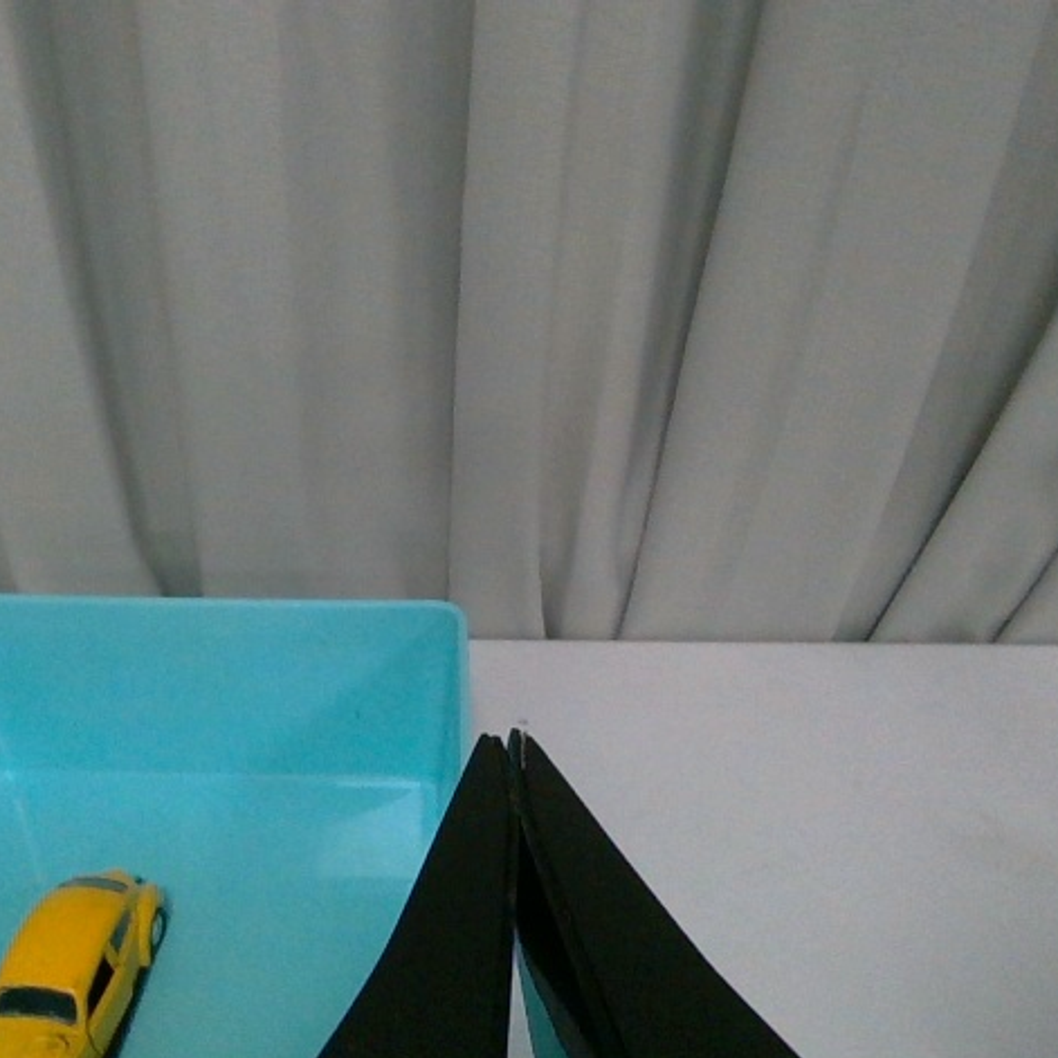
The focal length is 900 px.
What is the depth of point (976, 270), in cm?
41.8
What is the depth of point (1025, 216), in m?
0.408
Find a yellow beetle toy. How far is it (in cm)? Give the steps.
Location: (68, 971)
Edges: (2, 959), (128, 1012)
Size in the image = sqrt((128 - 2)**2 + (1012 - 959)**2) = 137 px
True size ~ 4.9 cm
Depth = focal length * true size / size in the image = 900 * 4.9 / 137 = 32.2 cm
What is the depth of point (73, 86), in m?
0.390
